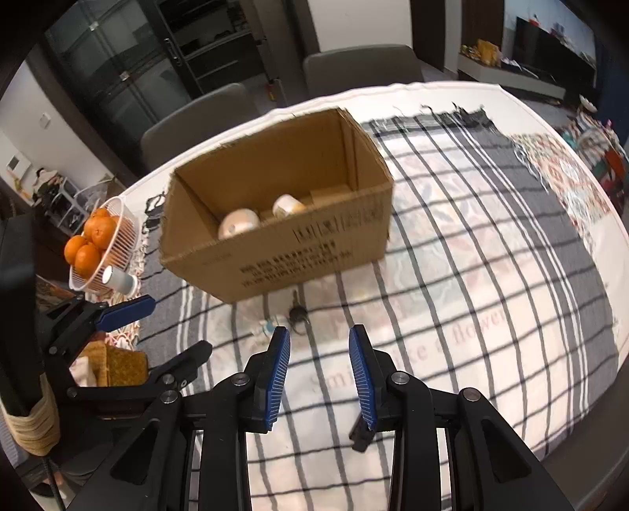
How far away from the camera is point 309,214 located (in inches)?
7.41

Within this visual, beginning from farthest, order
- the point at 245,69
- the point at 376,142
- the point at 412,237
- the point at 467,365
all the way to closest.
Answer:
the point at 245,69, the point at 376,142, the point at 412,237, the point at 467,365

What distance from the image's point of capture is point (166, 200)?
0.762 feet

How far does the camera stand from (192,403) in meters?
0.068

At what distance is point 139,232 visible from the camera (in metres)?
0.454

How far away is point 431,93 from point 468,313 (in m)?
0.590

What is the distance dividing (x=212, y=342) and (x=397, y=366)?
0.251m

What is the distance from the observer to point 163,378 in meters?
0.104

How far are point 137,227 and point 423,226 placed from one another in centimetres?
59.9

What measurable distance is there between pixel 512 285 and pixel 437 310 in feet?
0.425

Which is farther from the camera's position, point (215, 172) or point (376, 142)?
point (376, 142)

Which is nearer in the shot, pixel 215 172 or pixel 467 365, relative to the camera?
pixel 467 365

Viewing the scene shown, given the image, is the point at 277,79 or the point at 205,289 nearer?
the point at 205,289

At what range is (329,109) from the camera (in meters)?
0.239

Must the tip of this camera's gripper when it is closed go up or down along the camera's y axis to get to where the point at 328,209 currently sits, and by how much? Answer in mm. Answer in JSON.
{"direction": "up", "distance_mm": 85}

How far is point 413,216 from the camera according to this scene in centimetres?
33.2

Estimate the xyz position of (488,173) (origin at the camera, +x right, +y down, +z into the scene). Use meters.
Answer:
(0.312, -0.179, 0.339)

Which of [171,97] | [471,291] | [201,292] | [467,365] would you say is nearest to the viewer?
[467,365]

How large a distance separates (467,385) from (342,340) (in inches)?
6.71

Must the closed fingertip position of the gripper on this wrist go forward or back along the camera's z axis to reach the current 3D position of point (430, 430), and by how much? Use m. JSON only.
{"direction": "back", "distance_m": 0.077}

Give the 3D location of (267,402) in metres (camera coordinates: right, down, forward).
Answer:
(-0.017, 0.044, 0.071)

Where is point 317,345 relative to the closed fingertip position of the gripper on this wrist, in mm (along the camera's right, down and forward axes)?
(-2, 55, 158)

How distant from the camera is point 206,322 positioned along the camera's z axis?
32.7cm

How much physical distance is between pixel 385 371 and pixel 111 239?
537mm

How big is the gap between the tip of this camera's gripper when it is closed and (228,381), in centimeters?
6.3

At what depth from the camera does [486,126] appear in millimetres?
385

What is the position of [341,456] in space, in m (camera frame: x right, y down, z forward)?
(0.027, 0.220, 0.225)
